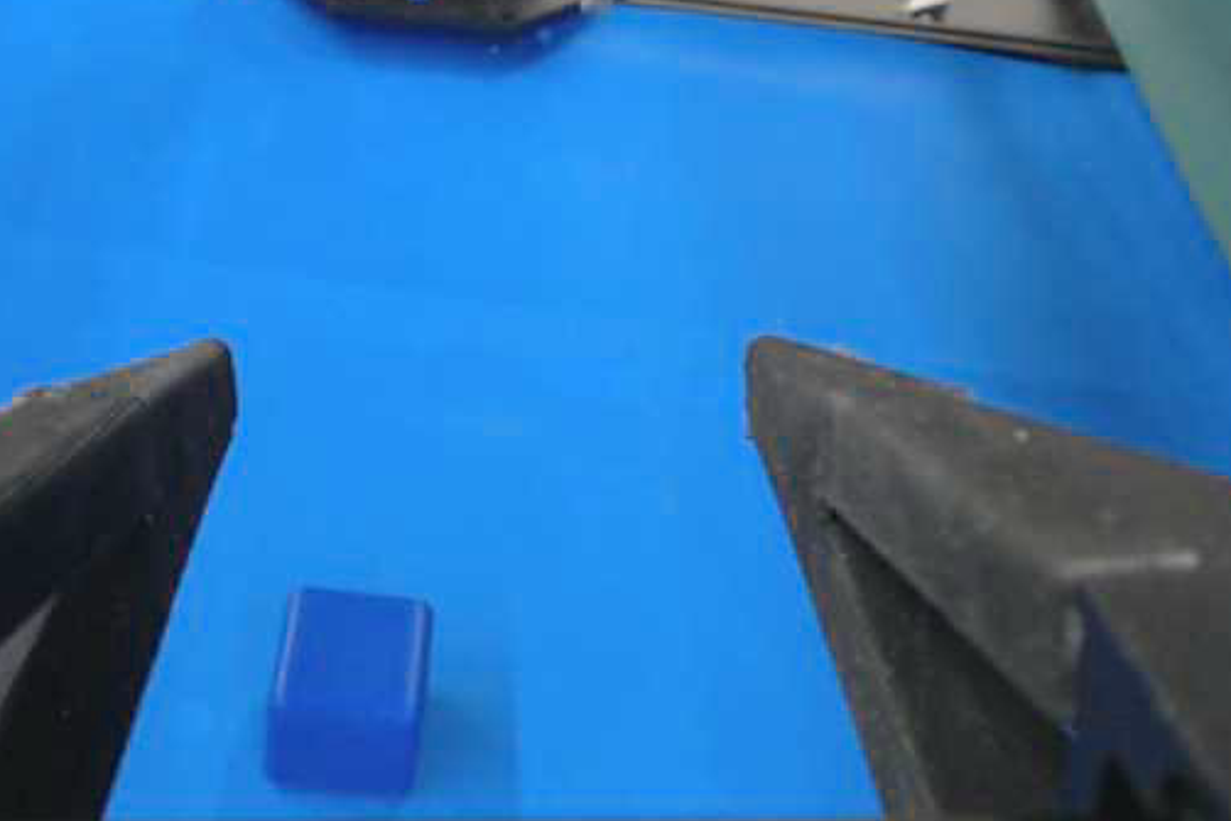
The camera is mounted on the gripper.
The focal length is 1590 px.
Q1. Width of the blue block please. Give it in millimeters. Leave out the unit.
A1. 38

Q2. How much distance separates the camera from the blue block in millimeters? Leave out the unit.
A2. 401

